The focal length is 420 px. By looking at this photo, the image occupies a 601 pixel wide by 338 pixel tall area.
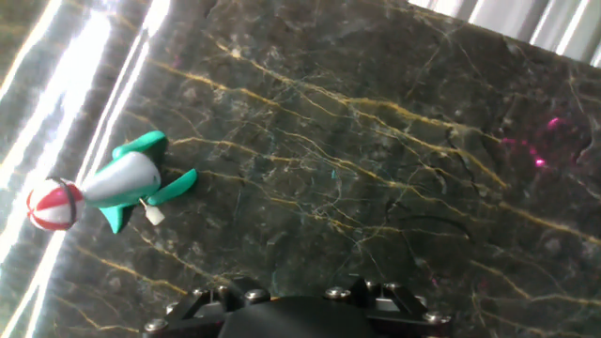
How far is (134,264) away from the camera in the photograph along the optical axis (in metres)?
0.35

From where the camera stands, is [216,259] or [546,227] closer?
[546,227]

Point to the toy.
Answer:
(120, 180)

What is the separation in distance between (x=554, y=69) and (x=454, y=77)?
2.54 inches

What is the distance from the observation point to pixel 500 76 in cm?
29.3

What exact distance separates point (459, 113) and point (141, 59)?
249 mm

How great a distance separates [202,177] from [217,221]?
1.43 inches

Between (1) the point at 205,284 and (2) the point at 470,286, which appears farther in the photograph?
(1) the point at 205,284

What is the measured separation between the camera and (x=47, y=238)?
1.204ft

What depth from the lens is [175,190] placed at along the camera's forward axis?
1.068ft

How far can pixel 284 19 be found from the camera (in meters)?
0.32

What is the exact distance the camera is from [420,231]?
0.31 m

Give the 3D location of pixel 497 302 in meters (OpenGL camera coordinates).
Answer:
(0.136, -0.097, -0.300)

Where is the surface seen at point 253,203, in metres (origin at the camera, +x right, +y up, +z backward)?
(-0.039, -0.030, -0.331)

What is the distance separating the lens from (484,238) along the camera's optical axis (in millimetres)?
300

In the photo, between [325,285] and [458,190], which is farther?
[325,285]

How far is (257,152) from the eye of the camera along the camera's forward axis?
1.077 feet

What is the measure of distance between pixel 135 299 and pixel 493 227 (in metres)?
0.29
